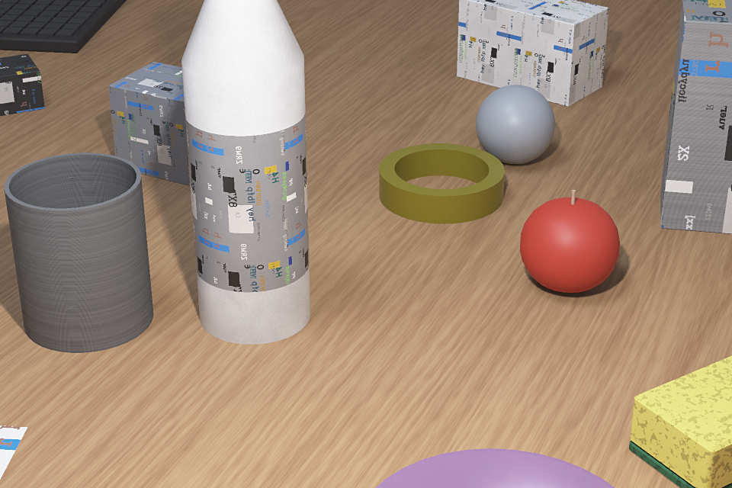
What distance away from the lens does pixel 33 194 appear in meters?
0.894

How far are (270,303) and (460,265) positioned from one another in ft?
0.559

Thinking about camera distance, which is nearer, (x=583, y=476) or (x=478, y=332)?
(x=583, y=476)

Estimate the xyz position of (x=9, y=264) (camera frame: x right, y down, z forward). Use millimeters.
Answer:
(-262, 15, 980)

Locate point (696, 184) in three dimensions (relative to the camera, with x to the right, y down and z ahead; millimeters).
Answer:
(249, -45, 1005)

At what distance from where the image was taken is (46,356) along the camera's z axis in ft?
2.856

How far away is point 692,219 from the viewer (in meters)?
1.019

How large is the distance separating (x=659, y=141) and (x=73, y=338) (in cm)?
56.5

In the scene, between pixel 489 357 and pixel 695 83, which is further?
pixel 695 83

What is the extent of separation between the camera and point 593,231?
906mm

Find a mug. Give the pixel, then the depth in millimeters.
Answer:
[80,251], 840 millimeters

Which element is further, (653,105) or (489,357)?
(653,105)

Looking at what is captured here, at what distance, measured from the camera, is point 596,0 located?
5.018 ft

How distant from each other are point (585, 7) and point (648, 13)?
26.3cm

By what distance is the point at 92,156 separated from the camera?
0.899 m

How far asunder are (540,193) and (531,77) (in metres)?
0.211

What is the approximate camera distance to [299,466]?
768 millimetres

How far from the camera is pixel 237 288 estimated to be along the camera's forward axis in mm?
863
